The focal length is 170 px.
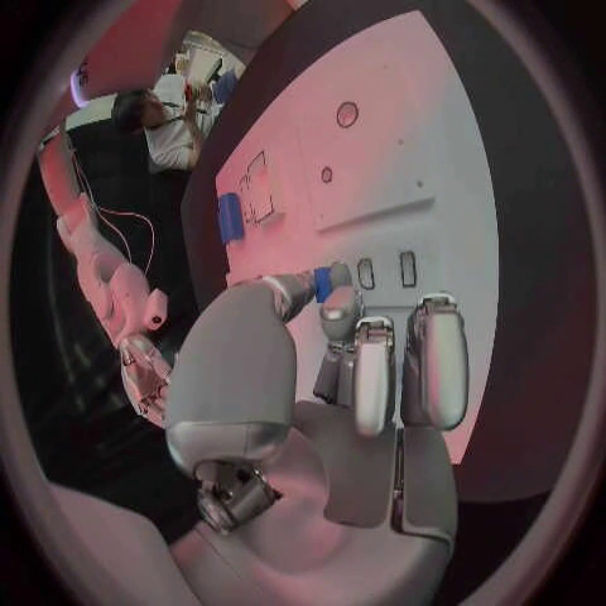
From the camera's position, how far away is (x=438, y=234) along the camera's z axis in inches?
4.13

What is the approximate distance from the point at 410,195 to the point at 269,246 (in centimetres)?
18.1

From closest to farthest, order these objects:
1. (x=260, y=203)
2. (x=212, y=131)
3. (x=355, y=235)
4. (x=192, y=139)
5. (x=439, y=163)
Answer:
(x=439, y=163), (x=355, y=235), (x=260, y=203), (x=212, y=131), (x=192, y=139)

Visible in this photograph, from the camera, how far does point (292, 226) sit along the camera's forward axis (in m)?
0.196

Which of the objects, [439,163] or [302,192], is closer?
[439,163]

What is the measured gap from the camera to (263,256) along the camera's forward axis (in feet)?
0.802

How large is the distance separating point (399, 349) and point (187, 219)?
2.156ft

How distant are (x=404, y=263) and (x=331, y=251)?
0.072m

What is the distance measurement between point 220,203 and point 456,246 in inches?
11.91

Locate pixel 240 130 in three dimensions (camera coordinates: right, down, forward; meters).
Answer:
(-0.109, -0.236, 0.220)

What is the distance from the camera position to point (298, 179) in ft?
0.562

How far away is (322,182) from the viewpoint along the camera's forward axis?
15.2cm

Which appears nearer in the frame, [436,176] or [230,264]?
[436,176]

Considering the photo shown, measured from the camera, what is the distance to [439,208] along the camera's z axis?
0.324 ft

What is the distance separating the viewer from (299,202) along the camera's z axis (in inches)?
7.07

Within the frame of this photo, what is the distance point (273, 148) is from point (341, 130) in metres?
0.100

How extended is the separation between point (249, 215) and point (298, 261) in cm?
9.7

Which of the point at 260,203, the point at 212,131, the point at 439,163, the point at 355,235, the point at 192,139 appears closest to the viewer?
the point at 439,163

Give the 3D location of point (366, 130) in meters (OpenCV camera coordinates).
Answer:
(0.052, -0.119, 0.111)

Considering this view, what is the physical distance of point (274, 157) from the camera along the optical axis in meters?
0.177

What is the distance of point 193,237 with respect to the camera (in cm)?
46.8

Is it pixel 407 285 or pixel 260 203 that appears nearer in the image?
pixel 407 285

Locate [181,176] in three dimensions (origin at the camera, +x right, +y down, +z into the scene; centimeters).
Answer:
(-73.7, -61.5, 74.9)
